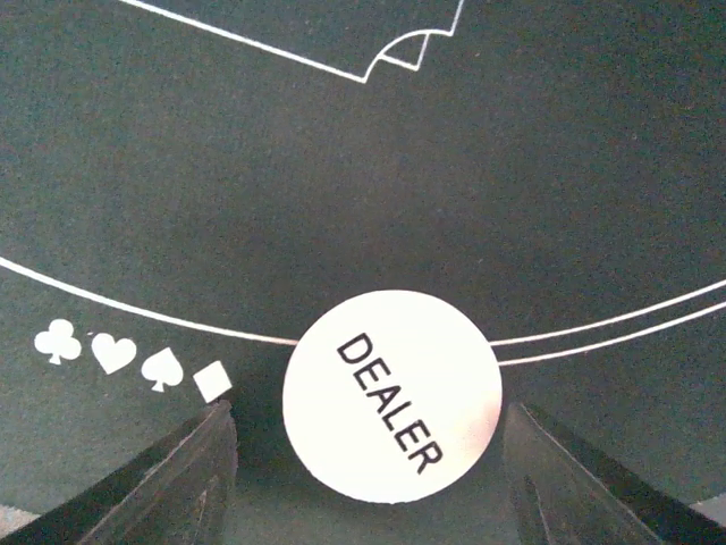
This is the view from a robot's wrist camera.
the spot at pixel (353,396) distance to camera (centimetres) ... 9.4
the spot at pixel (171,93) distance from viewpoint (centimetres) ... 8.6
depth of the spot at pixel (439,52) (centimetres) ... 8.8
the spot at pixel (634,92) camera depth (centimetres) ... 9.2
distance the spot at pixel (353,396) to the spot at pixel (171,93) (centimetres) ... 7.1
